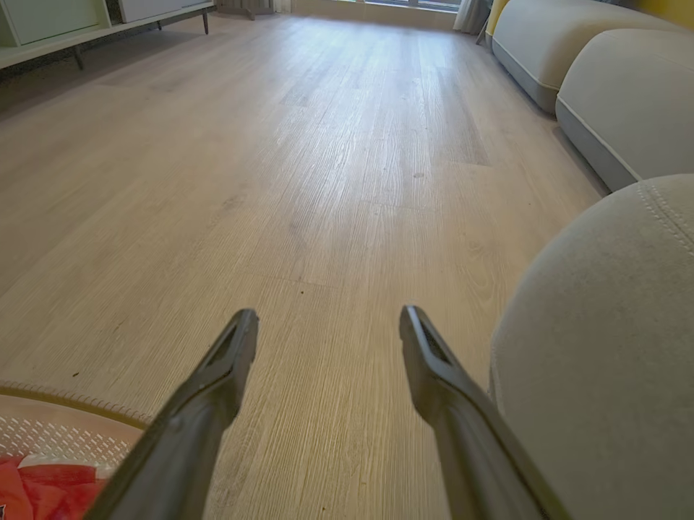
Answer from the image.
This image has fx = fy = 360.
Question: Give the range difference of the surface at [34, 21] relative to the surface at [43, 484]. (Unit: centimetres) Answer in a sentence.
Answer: The front-to-back separation from the surface at [43, 484] back to the surface at [34, 21] is 71.9 centimeters.

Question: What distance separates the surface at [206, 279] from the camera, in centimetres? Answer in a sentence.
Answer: The distance between the lens and the surface at [206, 279] is 60.6 centimeters.

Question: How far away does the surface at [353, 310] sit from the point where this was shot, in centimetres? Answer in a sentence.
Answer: Relative to the camera, the surface at [353, 310] sits at a depth of 58.5 centimeters.

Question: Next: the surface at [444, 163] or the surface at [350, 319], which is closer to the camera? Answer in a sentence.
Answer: Of the surface at [350, 319] and the surface at [444, 163], the one nearer the lens is the surface at [350, 319].

